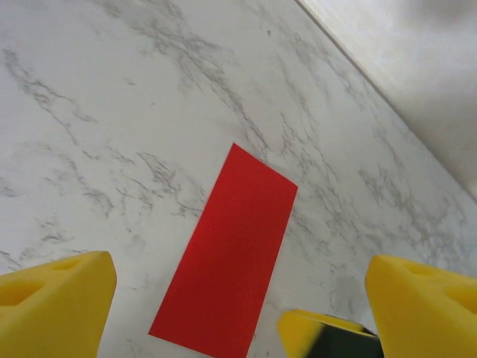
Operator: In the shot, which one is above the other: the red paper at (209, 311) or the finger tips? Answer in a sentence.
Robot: The finger tips appear above the red paper at (209, 311) in the shot.
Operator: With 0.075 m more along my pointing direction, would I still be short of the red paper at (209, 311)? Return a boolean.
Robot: true
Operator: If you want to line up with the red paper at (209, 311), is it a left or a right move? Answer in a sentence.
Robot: The lateral correction needed for the red paper at (209, 311) is to the left.
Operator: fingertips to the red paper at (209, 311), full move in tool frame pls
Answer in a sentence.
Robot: The fingertips will meet the red paper at (209, 311) after a gripper-frame move of 0.028 m to the left, 0.163 m down and 0.101 m forward.
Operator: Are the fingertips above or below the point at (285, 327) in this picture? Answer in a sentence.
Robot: The fingertips appear above the point at (285, 327) in the picture.
